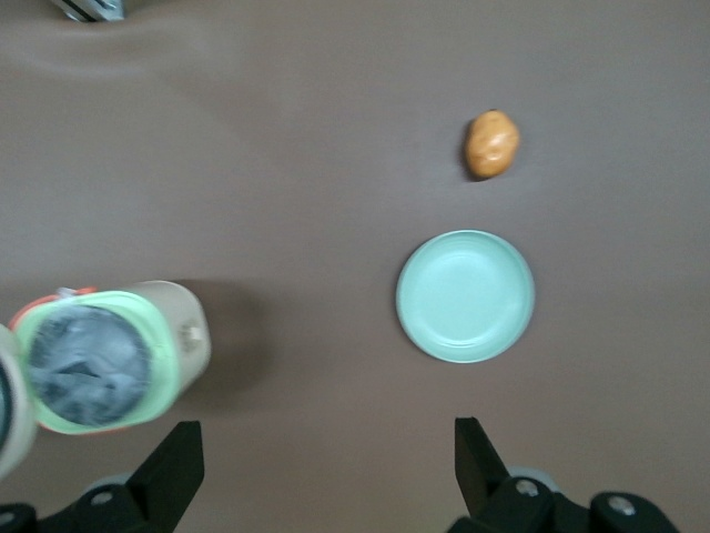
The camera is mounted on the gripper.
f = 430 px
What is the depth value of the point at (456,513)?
Maybe 68.7 cm.

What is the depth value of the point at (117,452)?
Maybe 67.9 cm.

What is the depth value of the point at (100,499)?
Maybe 9.3 cm.

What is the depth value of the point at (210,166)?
Maybe 63.8 cm.

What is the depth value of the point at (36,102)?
Maybe 63.1 cm.

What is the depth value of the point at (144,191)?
Maybe 64.2 cm.

